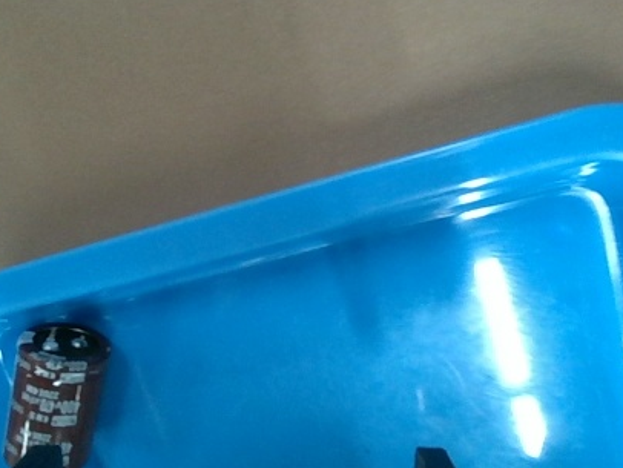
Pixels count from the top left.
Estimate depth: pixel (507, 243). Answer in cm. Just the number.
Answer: 18.6
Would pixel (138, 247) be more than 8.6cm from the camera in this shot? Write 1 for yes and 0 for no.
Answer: 1
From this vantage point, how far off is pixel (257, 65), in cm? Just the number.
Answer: 18.5
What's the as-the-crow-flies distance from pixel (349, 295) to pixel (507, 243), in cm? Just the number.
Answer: 5.2
